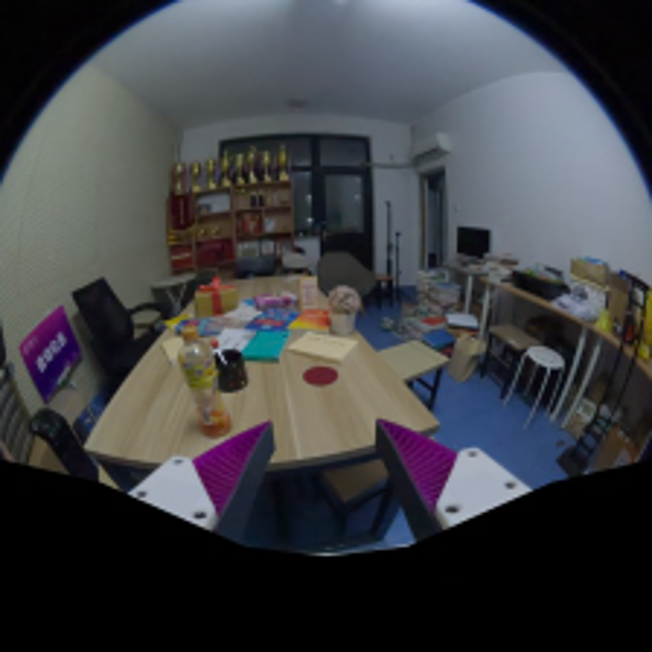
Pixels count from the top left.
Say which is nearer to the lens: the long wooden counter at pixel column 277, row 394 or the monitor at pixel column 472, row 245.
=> The long wooden counter.
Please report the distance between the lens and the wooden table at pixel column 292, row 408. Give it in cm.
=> 54.0 centimeters.
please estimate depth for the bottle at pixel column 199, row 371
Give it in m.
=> 0.393 meters.
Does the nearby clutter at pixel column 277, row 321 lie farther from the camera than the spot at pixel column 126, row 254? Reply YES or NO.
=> NO.
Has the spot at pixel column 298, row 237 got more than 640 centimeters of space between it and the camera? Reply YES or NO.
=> NO.
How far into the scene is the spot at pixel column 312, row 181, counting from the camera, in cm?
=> 348.2 centimeters.
